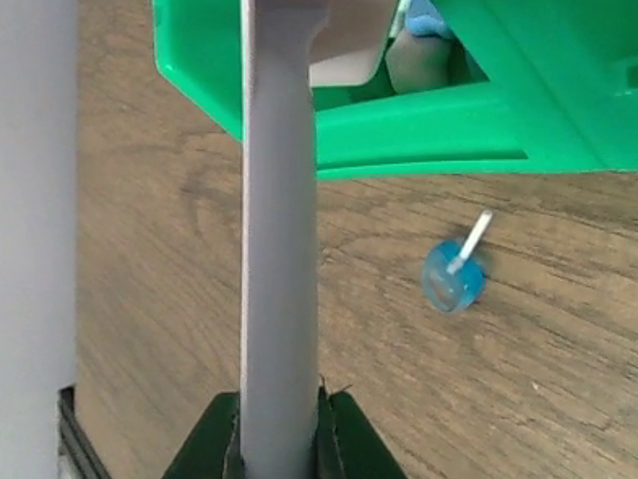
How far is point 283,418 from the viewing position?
7.6cm

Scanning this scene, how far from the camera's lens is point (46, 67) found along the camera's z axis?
539 mm

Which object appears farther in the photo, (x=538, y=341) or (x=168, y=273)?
(x=168, y=273)

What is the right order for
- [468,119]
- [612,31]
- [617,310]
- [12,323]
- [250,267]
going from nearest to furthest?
1. [250,267]
2. [612,31]
3. [468,119]
4. [617,310]
5. [12,323]

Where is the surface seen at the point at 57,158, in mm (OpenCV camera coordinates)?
(-245, -76, 572)

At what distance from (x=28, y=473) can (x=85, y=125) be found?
40.1 centimetres

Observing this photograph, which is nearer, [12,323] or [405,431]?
[405,431]

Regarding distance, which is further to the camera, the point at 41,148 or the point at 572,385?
the point at 41,148

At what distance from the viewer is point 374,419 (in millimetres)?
259

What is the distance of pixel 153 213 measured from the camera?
410 millimetres

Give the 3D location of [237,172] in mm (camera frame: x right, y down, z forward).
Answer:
(-42, -34, 319)

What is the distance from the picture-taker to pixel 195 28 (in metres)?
0.193

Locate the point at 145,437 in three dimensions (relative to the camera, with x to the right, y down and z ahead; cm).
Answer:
(-12.9, 14.6, 46.7)

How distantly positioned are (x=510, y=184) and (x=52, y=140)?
1.587 feet

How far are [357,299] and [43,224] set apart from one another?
431mm

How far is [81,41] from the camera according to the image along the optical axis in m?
0.488

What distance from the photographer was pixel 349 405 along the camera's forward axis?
0.283 ft

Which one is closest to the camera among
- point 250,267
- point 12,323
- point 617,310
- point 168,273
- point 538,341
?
point 250,267

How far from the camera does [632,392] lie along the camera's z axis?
17.4cm

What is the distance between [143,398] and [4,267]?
223 mm

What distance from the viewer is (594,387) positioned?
0.182 meters

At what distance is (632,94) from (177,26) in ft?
0.432

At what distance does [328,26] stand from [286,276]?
4.0 centimetres
